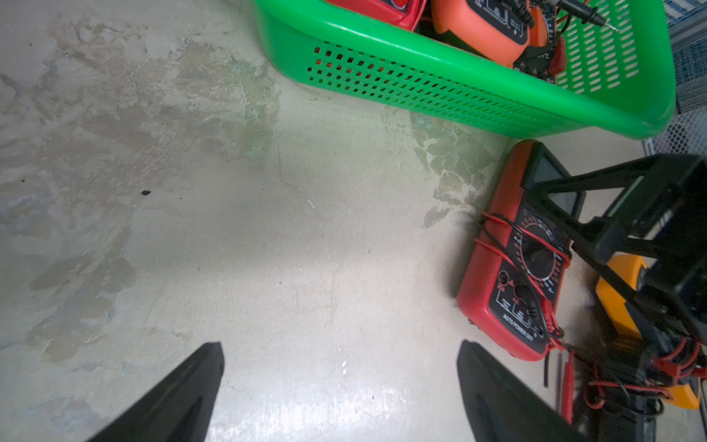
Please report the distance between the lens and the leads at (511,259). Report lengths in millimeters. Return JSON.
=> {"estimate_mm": 206}
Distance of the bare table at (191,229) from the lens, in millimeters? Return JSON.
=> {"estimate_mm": 163}
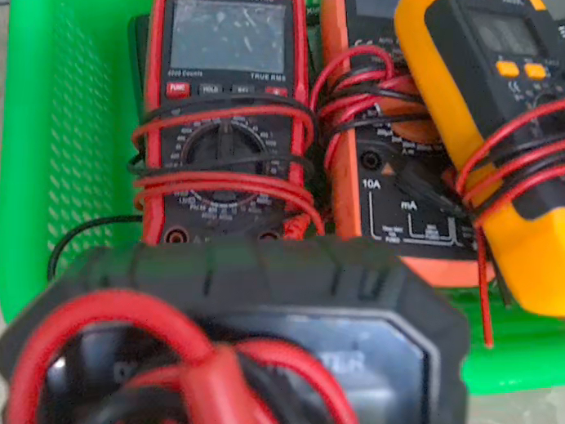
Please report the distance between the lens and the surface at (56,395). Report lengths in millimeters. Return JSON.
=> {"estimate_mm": 73}
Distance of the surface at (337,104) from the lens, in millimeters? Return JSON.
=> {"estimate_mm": 255}
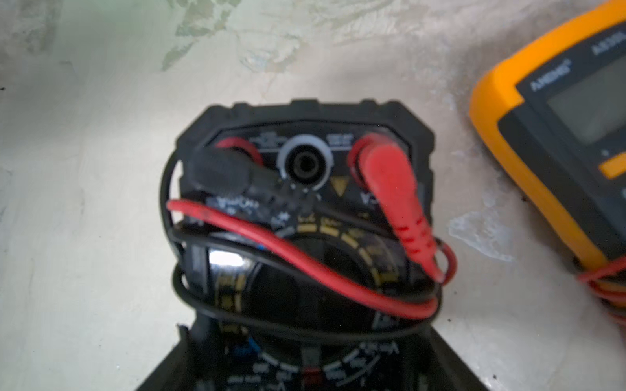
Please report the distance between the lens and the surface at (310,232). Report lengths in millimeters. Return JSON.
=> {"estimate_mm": 67}
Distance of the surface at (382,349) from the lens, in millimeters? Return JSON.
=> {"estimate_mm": 73}
